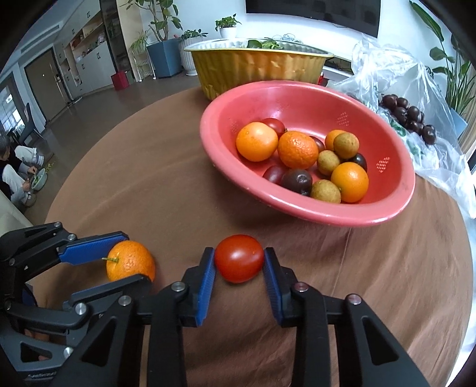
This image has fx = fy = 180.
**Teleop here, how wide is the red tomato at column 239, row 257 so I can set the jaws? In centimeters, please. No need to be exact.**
I'd put it at 3 centimeters.

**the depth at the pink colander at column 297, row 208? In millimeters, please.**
That's 85 millimeters.

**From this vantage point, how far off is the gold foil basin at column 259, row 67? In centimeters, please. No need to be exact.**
Estimated at 17 centimeters.

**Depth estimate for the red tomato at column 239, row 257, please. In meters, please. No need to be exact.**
That's 0.10 meters.

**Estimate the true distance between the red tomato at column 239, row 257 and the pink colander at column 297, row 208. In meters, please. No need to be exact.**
About 0.04 meters, straight-line.

